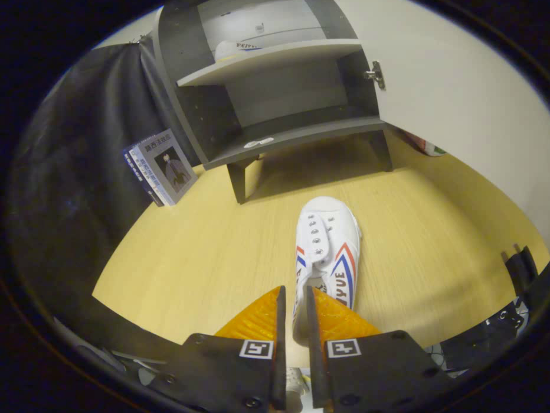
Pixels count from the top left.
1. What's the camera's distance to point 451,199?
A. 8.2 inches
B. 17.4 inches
A
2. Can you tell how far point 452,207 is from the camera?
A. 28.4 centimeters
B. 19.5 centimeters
B
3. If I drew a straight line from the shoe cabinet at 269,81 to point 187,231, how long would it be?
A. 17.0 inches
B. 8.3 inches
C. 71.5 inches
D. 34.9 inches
A
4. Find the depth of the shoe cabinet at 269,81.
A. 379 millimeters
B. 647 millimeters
A
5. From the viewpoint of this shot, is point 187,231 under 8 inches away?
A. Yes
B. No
B
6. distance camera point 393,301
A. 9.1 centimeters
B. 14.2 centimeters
B
